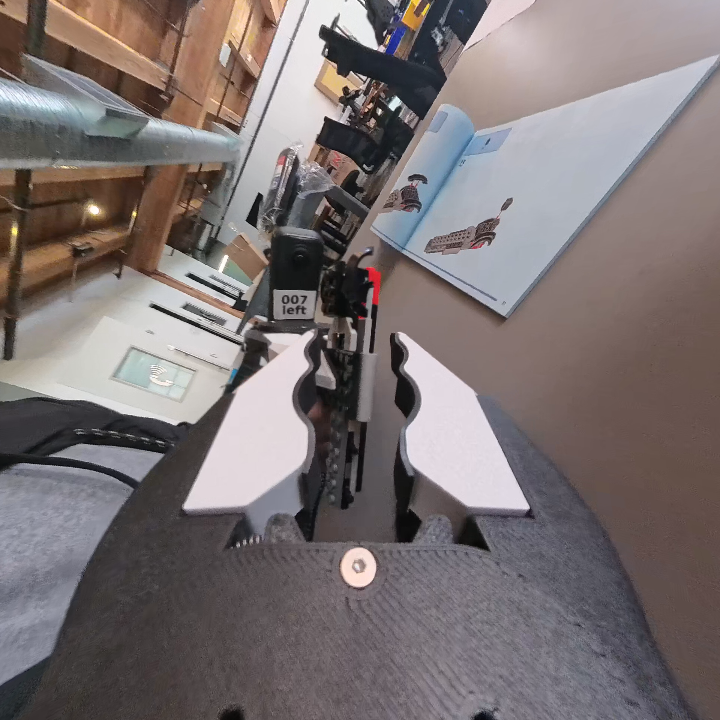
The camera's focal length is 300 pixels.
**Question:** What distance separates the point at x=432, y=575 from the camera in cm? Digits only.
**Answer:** 5.0

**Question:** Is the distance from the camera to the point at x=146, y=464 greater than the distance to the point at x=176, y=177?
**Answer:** Nope.

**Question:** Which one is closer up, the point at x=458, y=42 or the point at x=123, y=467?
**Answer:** point at x=123, y=467

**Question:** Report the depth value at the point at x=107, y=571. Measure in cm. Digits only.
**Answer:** 5.2

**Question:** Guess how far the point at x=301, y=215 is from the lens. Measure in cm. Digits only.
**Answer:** 164.2

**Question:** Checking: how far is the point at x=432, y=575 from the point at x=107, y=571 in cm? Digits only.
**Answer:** 5.6

